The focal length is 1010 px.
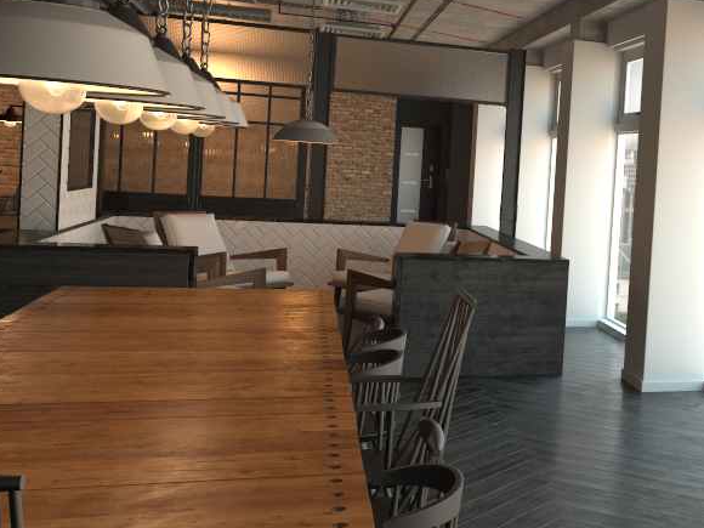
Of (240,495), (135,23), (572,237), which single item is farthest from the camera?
(572,237)

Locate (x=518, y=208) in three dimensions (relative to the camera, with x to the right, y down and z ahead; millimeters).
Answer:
(1868, -645, 12129)

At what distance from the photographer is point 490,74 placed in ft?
36.7

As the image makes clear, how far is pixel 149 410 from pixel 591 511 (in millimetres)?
2143

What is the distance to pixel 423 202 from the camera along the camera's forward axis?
18.6 metres

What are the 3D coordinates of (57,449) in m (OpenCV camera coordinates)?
(-0.59, 0.40, 2.61)

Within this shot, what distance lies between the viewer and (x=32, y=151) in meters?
8.14

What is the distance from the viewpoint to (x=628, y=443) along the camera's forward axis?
5404 millimetres

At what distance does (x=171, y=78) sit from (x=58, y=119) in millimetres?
5730

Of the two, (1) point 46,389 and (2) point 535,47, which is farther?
(2) point 535,47

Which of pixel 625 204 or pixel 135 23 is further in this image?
pixel 625 204

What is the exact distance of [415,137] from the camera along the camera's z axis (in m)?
18.5

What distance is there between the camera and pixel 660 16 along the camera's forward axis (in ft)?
21.4

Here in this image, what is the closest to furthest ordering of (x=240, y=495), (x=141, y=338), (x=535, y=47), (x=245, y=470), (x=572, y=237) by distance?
(x=240, y=495) → (x=245, y=470) → (x=141, y=338) → (x=572, y=237) → (x=535, y=47)

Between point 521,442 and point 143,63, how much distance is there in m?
3.93

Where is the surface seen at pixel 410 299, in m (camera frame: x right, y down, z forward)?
(0.39, 0.24, 7.15)

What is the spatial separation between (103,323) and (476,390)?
9.79ft

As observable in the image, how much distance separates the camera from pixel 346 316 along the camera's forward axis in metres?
7.95

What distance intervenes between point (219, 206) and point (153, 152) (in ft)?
2.78

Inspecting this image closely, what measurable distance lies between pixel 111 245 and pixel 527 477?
131 inches

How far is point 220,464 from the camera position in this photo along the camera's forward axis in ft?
8.01

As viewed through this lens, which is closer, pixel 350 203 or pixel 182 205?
pixel 182 205

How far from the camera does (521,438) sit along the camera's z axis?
18.3 feet
